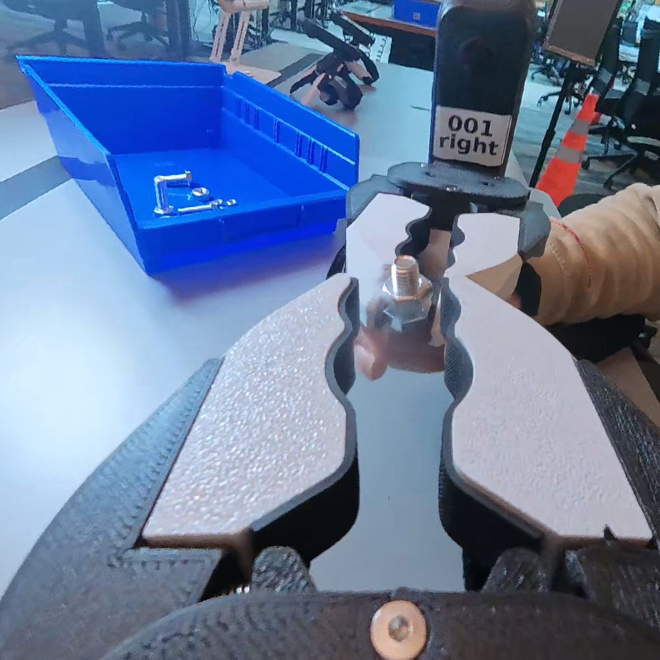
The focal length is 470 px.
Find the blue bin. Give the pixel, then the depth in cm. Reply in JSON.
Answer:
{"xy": [182, 141], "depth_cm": 62.4}

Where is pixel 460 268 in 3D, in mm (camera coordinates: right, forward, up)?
(47, 155, 22)

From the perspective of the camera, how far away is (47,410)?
0.297 metres

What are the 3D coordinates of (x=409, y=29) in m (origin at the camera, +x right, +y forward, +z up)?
(0.456, 2.424, 1.639)

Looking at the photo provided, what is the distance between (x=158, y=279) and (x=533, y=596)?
0.395 meters

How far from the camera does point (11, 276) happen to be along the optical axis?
1.292 feet

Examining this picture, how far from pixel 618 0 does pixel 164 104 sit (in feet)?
5.039

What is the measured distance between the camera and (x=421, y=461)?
0.914 ft

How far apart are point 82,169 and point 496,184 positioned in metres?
0.386

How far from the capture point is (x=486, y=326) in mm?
100

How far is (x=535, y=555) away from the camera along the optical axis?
0.058 meters

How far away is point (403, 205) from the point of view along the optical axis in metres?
0.202

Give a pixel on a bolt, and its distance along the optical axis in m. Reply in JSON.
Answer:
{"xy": [405, 275], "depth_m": 0.132}

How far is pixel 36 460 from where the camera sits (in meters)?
0.272

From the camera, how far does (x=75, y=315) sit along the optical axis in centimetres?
36.4

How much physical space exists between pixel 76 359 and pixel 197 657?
12.28 inches
